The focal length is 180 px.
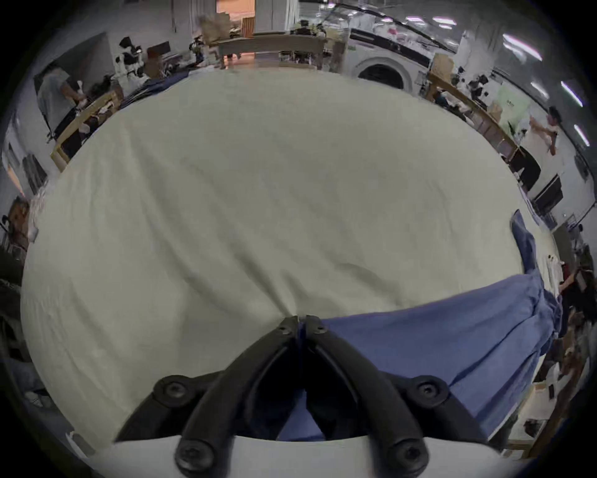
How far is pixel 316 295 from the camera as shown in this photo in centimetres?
11.8

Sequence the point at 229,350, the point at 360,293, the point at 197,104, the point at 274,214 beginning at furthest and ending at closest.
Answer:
the point at 197,104
the point at 274,214
the point at 360,293
the point at 229,350

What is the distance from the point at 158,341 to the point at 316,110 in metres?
0.36

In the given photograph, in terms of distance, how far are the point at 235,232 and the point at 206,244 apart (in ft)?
0.08

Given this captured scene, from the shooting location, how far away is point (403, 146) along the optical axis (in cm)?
22.8

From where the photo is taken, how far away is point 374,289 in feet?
0.41

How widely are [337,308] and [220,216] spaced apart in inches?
4.61

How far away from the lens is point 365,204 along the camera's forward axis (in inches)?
6.26

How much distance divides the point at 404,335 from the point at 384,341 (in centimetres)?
2.0

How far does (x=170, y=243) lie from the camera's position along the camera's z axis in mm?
125

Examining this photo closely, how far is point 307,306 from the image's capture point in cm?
11.4

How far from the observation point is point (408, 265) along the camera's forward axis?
13.4 centimetres

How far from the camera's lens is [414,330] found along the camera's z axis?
0.11 meters

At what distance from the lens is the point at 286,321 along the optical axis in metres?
0.10

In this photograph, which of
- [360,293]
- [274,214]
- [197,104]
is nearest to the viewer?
[360,293]

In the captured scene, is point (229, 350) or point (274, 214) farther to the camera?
point (274, 214)

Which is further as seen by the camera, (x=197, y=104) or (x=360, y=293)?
(x=197, y=104)

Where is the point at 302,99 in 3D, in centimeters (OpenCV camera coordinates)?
(0.7, -27.5, 27.7)

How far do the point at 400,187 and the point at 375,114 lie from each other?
0.22 meters

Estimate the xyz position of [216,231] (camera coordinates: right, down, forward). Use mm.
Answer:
(-67, -6, 133)

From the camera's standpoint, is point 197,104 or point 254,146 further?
point 197,104

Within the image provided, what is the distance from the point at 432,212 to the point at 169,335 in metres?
0.28

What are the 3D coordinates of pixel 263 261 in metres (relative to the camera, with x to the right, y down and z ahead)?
(-0.026, 0.016, 0.126)
